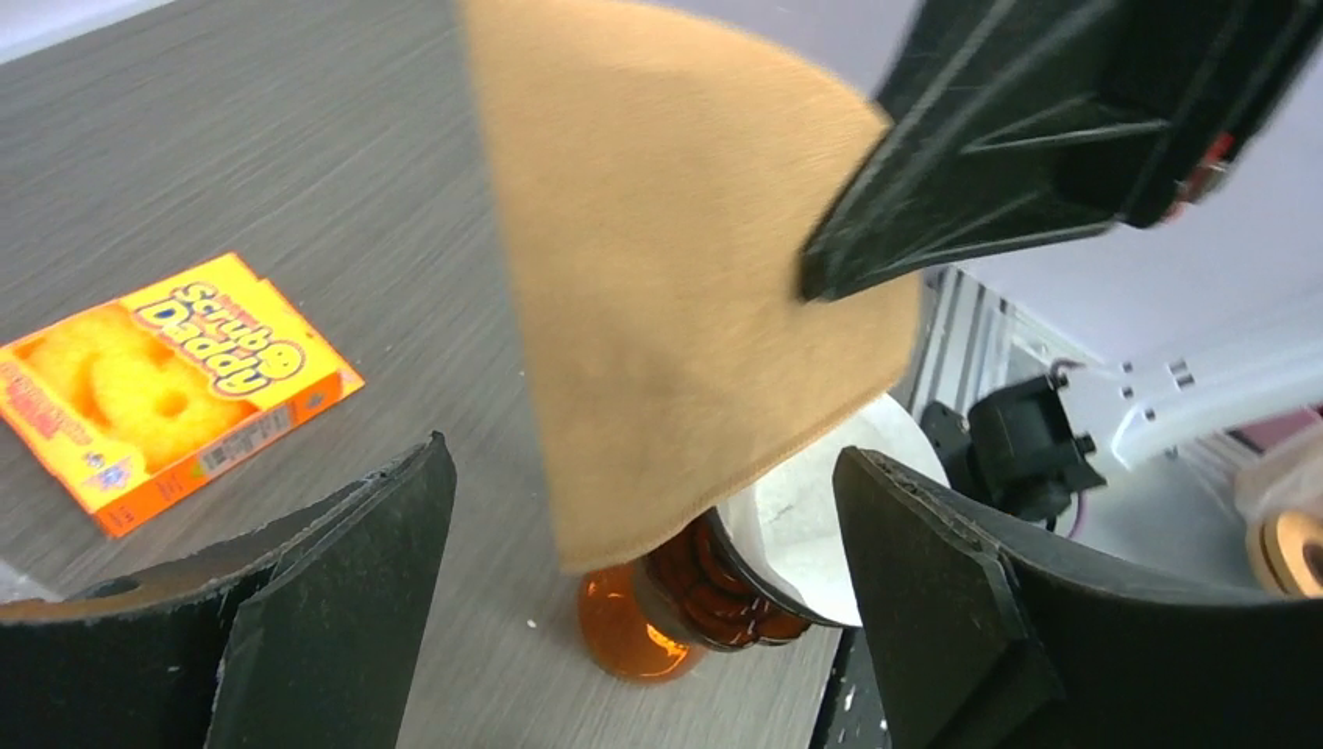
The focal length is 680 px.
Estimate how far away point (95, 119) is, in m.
0.463
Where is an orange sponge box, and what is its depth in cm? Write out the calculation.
Pixel: (167, 381)
Edges: (120, 298), (225, 468)
Size in the image = sqrt((225 - 120)^2 + (468 - 298)^2) = 200 px
Real size: about 10.9 cm
Depth = focal length * real size / size in the image = 680 * 10.9 / 200 = 37.1 cm
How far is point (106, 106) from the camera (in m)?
0.471
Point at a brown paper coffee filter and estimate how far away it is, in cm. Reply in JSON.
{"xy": [677, 141], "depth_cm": 10.8}
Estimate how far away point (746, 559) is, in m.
0.235
